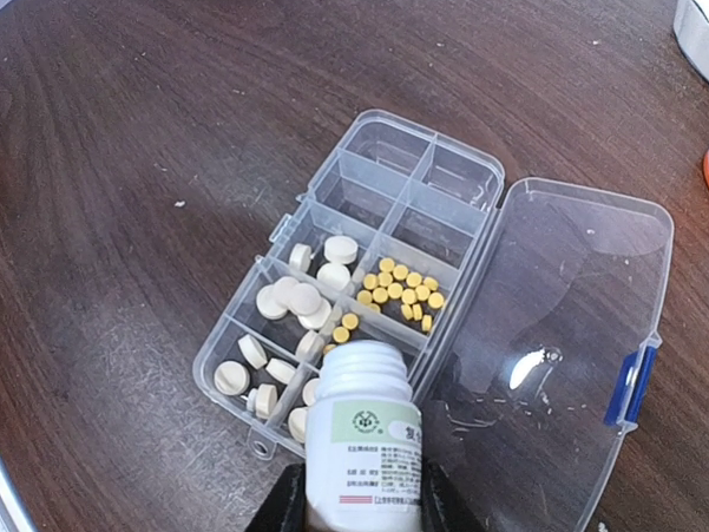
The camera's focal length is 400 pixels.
> Depth to point (205, 89), please. Reply in plain English.
0.194 meters from the camera.
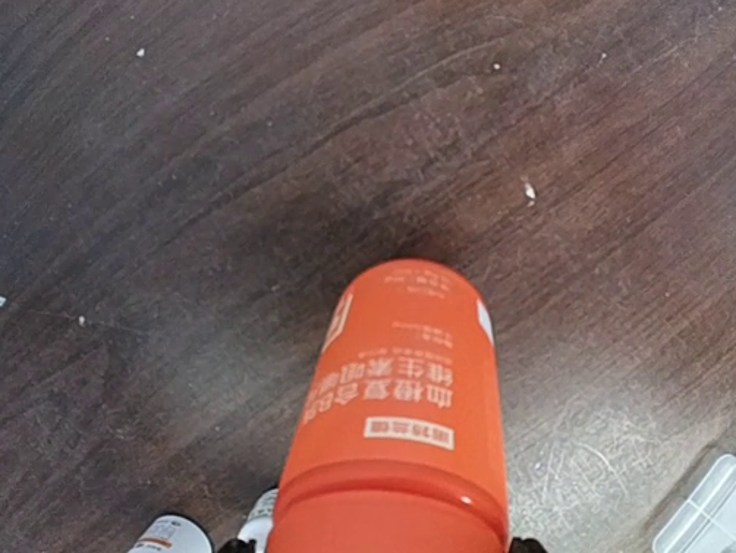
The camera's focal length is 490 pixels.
> Depth to point (277, 342), please. Reply in plain English.
0.194 meters from the camera.
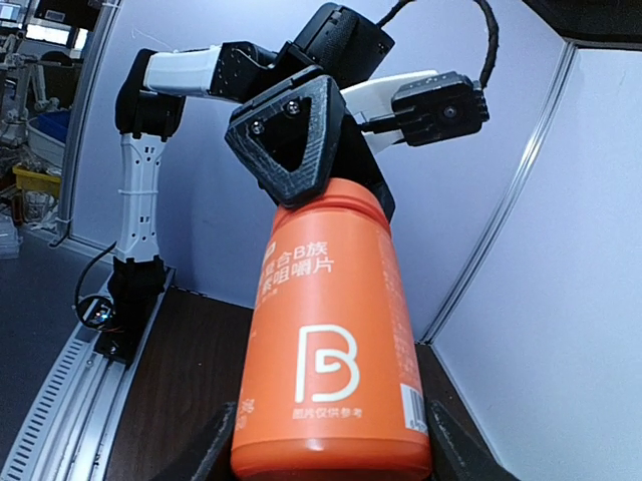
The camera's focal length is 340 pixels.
> Depth to point (411, 377), please. Reply in plain English.
0.083 meters from the camera.
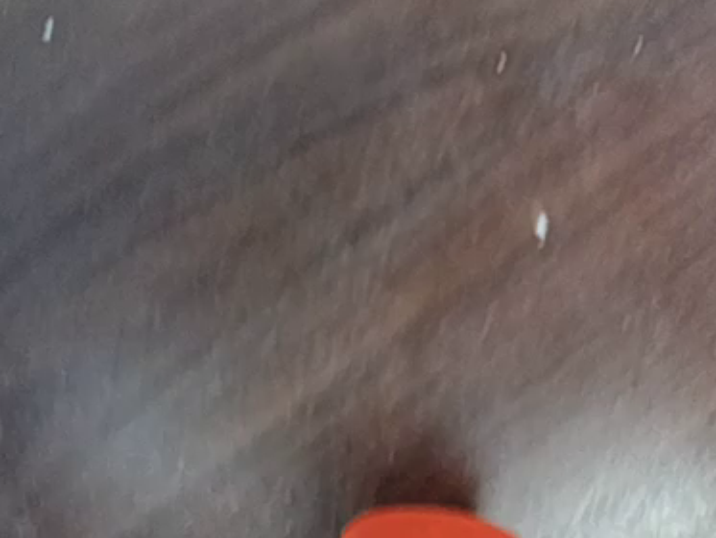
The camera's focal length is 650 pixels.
> Depth to point (567, 33), please. Reply in plain English.
0.196 meters from the camera.
